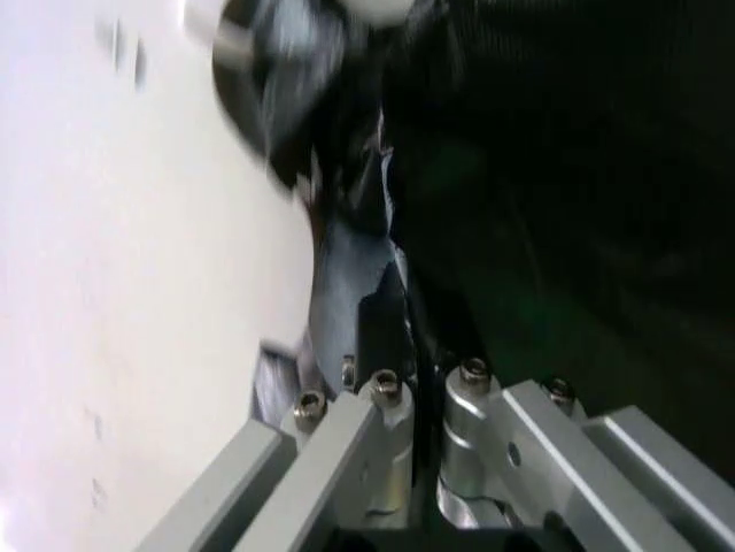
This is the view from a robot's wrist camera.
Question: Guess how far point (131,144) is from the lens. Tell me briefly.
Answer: 8.7 inches.

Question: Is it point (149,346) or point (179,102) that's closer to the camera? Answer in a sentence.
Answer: Point (179,102) is closer.

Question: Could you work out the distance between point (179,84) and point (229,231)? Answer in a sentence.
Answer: They're about 2.5 inches apart.

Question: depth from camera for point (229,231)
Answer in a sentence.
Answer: It's roughly 8.8 inches from the lens.

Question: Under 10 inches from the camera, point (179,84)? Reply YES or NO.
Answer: YES.

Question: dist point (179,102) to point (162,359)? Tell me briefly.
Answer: 6.5 inches

